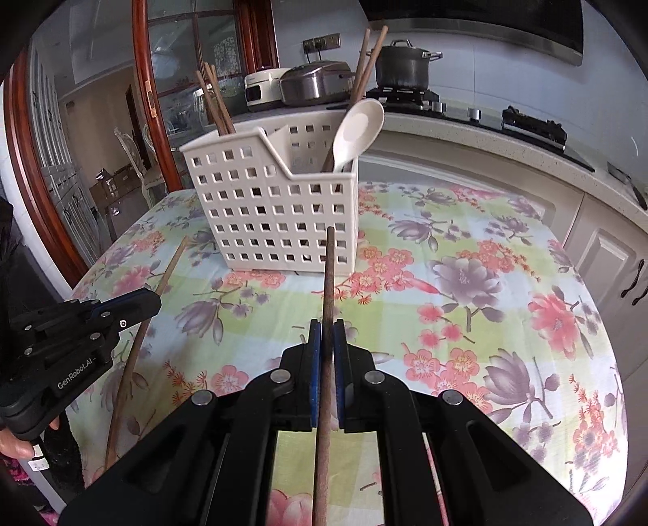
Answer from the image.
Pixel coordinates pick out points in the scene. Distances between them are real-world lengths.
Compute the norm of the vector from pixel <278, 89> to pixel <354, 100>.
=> around 109.4 cm
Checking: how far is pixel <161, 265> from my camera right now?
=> around 29.9 cm
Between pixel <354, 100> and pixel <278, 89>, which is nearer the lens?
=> pixel <354, 100>
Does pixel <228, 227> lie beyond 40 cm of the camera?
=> no
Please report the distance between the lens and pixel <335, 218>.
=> around 20.4 cm
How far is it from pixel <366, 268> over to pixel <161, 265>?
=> around 27.7 cm
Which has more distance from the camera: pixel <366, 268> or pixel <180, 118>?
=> pixel <180, 118>
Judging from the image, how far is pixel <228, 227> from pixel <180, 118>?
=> around 134.7 cm
